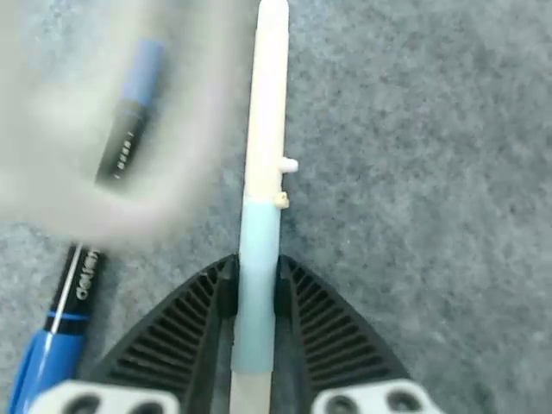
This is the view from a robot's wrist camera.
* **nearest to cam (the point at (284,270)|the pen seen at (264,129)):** the point at (284,270)
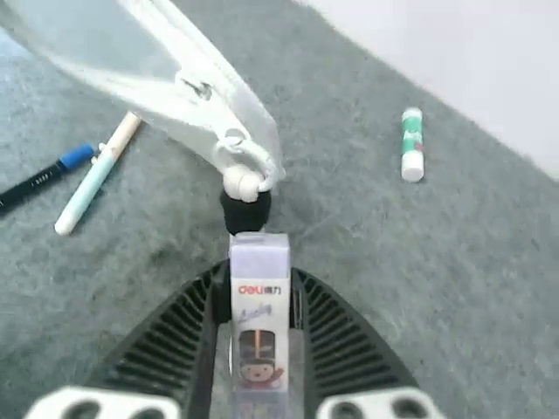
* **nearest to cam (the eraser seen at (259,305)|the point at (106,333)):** the eraser seen at (259,305)
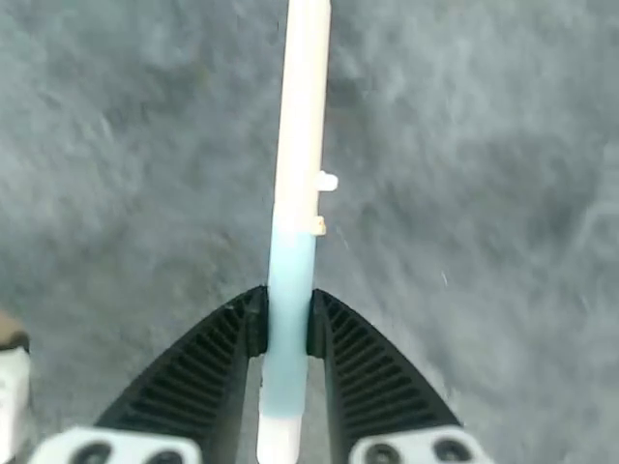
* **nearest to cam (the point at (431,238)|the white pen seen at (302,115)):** the white pen seen at (302,115)
